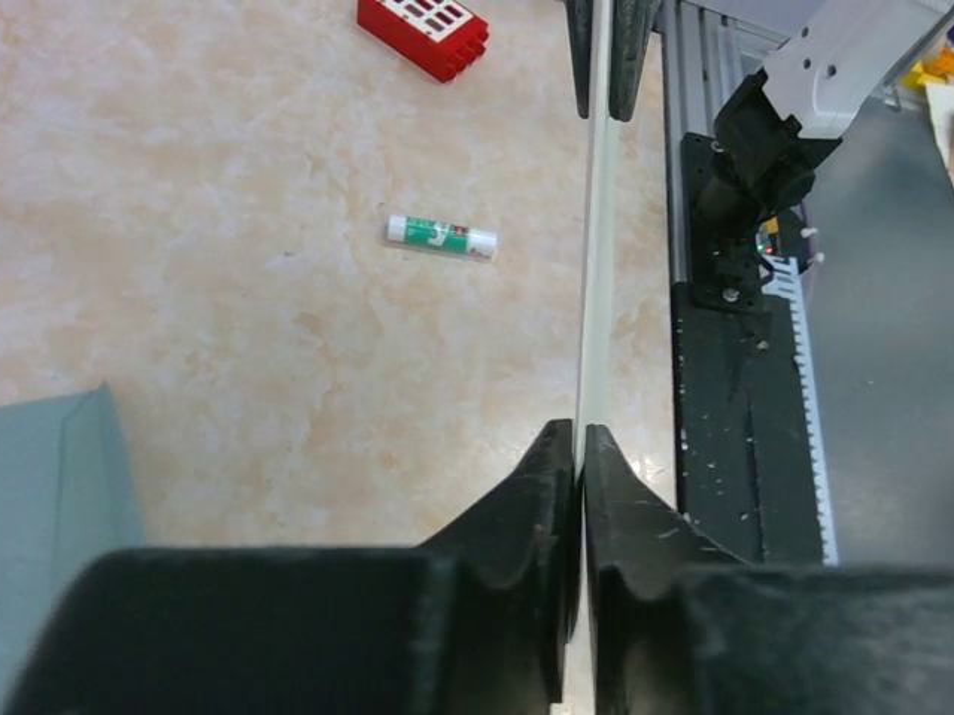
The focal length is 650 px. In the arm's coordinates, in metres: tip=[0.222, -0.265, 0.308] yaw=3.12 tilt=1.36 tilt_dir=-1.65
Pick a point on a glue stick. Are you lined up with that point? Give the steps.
Glue stick: at (421, 231)
Where the gripper would land if it went straight down: (452, 598)
Error right in the picture ≈ -0.050 m
Error up in the picture ≈ 0.258 m
Picture right, in the arm's axes = (cos(yaw), sin(yaw)) = (cos(3.12), sin(3.12)) = (-1.000, 0.022)
Picture up, in the arm's axes = (-sin(yaw), cos(yaw)) = (-0.022, -1.000)
Move = error right × picture right + error up × picture up = -0.050 × (-1.000, 0.022) + 0.258 × (-0.022, -1.000) = (0.044, -0.259) m
New position = tip + move = (0.222, -0.265) + (0.044, -0.259) = (0.266, -0.524) m
Length of the move = √(0.044² + (-0.259)²) = 0.263 m
Lined up (within 0.02 m)? 0.263 ≥ 0.02, so no
